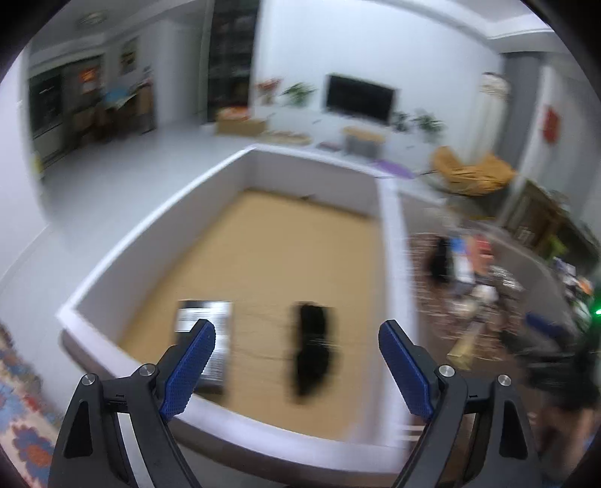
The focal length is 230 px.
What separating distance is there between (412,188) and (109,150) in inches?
156.96

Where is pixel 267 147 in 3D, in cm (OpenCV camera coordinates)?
(-6.2, -26.3, 49.4)

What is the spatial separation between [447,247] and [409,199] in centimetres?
27.7

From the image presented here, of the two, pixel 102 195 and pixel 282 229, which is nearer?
pixel 282 229

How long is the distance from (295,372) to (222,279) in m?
0.171

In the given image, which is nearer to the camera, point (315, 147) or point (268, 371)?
point (268, 371)

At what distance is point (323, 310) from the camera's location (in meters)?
0.303

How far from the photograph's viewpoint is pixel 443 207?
0.641 meters

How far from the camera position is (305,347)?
26.5 centimetres

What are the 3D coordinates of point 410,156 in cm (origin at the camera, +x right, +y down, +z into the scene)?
(145.5, -129.5, 243.3)

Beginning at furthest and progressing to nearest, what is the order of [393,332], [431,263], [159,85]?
[159,85] → [431,263] → [393,332]

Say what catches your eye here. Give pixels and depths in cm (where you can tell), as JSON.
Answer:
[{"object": "yellow chair", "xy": [470, 173], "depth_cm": 147.6}, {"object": "tan floor", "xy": [168, 285], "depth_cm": 30.6}, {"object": "TV", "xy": [359, 98], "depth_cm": 233.1}, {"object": "patterned rug", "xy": [23, 405]}, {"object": "grey label", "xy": [222, 319], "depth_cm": 26.2}]

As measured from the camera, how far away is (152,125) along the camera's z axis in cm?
294.9

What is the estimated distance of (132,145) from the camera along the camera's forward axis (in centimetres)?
245.8

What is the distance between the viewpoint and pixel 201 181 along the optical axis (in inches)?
13.49

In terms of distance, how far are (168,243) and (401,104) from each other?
311.4 cm

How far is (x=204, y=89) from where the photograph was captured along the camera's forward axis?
8.607 feet

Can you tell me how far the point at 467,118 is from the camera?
192.2 centimetres
